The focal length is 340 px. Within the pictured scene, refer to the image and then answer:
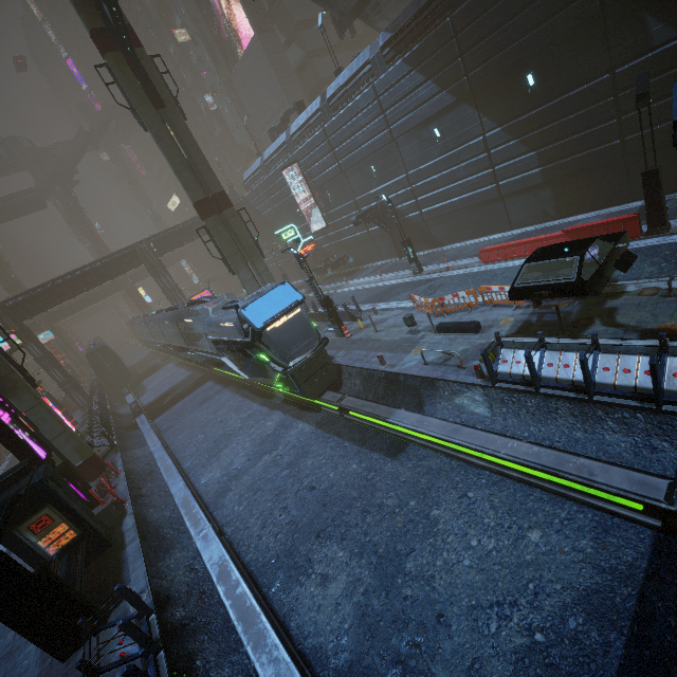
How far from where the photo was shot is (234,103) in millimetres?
52469

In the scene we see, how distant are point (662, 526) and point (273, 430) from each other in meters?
13.3

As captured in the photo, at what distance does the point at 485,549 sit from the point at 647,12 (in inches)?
811

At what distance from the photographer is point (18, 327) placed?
103 ft

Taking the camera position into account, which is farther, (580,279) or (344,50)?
(344,50)

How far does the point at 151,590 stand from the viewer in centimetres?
929

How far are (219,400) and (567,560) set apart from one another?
66.7 feet

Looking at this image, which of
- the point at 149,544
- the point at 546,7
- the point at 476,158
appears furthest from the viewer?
the point at 476,158

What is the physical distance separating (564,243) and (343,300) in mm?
16659

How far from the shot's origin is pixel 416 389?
12453mm

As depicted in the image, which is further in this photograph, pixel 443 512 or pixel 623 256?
pixel 623 256

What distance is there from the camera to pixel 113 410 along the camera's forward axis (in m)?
30.1

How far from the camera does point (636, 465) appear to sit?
7.22 meters

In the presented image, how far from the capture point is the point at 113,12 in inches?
655

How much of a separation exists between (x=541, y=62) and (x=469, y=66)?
3.60 metres

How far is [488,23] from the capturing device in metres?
16.7

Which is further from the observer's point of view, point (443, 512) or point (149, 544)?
point (149, 544)

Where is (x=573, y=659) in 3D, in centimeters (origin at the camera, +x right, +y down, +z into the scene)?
(373, 509, 537)

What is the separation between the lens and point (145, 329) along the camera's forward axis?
42.5m

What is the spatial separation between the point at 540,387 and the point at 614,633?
5.03m

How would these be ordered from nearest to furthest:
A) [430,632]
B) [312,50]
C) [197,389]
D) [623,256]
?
[430,632]
[623,256]
[197,389]
[312,50]

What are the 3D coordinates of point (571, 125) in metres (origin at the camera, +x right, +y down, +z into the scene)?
(11.53, -10.54, 16.73)

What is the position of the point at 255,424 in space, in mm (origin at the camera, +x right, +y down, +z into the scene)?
(-4232, 4393, 17250)
